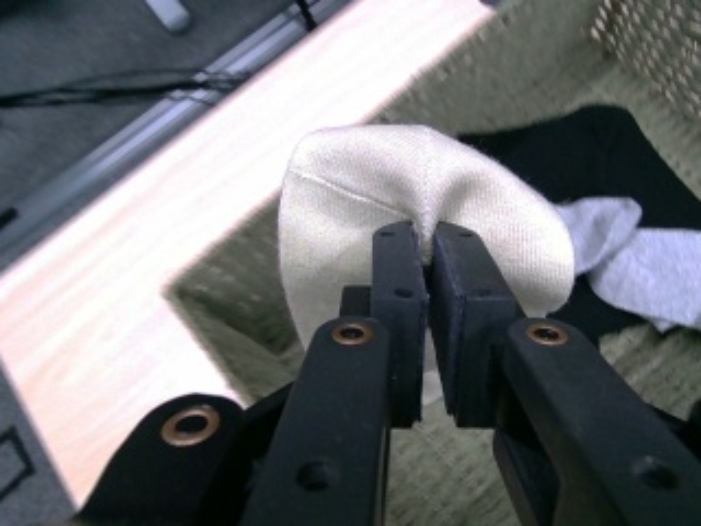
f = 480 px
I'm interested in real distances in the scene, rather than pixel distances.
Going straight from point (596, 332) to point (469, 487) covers 140 millimetres.
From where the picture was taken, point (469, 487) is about 322 millimetres away.
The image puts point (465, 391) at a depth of 85 millimetres.
